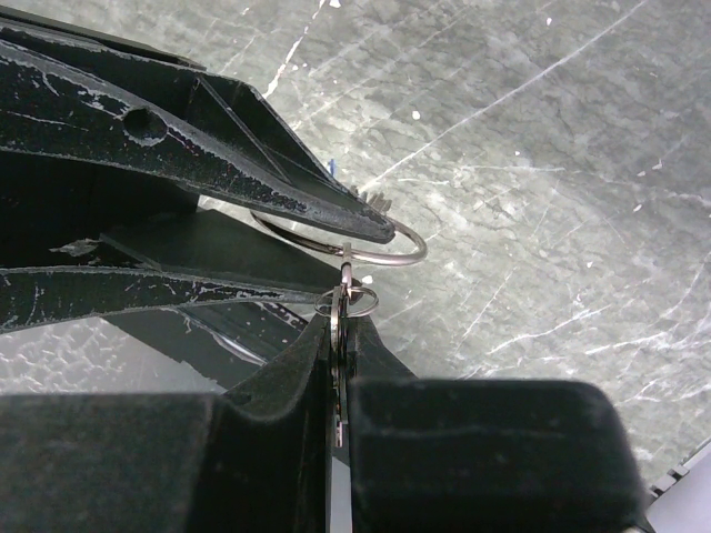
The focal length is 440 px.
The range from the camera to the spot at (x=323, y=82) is 0.375 metres.
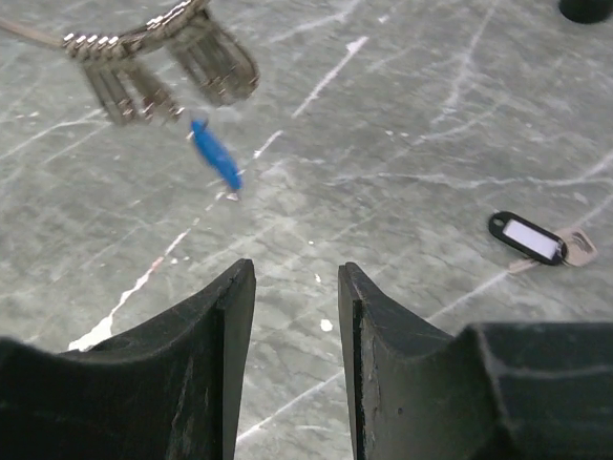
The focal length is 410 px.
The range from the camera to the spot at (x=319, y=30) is 0.348 metres.
